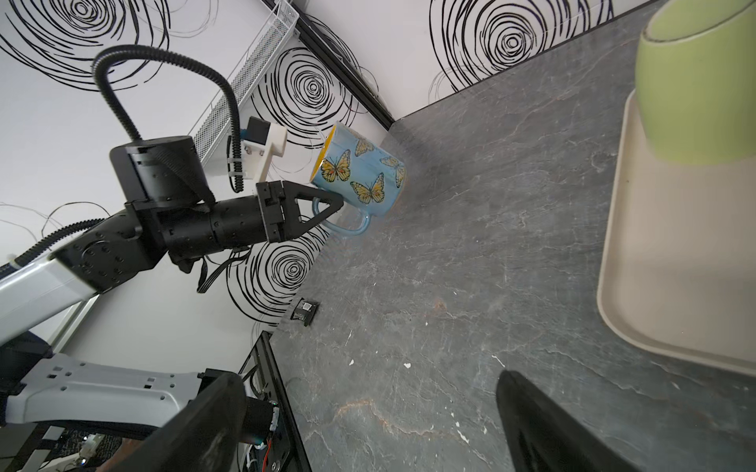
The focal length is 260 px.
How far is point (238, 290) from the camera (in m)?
0.74
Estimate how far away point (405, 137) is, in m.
0.71
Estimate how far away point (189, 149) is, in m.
0.27
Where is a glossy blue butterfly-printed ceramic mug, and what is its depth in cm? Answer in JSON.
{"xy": [358, 171], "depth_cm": 33.9}
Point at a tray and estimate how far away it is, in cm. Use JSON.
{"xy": [675, 297], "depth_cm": 18.8}
